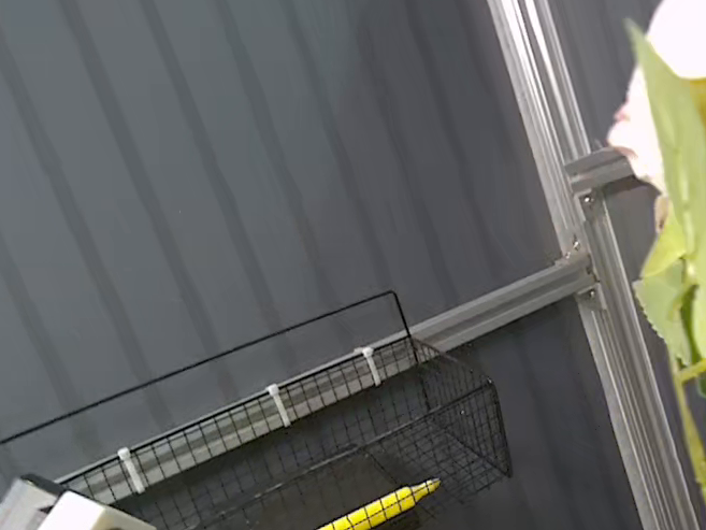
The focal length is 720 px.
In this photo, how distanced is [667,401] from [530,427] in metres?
0.16

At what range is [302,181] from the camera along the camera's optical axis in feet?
2.31

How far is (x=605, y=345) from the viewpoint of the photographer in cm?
77.4

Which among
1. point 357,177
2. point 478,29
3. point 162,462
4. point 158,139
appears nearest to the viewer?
point 162,462

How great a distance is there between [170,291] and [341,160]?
0.617ft

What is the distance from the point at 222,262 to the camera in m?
0.68

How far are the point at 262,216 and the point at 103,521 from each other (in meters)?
0.43

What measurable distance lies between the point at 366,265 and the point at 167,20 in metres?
0.25

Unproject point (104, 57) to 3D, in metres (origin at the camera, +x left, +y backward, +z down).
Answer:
(0.185, -0.670, -0.148)

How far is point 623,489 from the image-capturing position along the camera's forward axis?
0.78 meters

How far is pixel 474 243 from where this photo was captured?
2.458ft

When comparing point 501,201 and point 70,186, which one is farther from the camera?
point 501,201

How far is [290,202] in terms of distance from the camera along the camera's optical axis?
2.297 ft

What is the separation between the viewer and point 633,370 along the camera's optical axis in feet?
2.52

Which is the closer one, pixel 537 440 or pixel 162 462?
pixel 162 462

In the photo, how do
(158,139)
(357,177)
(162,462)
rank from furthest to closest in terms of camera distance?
(357,177)
(158,139)
(162,462)

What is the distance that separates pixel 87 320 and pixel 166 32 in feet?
0.76

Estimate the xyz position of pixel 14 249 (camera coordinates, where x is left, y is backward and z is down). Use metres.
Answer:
(0.247, -0.640, -0.004)

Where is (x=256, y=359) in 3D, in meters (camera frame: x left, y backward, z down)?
(0.079, -0.677, 0.082)

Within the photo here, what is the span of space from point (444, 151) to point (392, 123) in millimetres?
57

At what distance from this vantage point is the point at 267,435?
0.66 metres

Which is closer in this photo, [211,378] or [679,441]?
[211,378]

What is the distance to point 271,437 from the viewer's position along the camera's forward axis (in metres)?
0.66
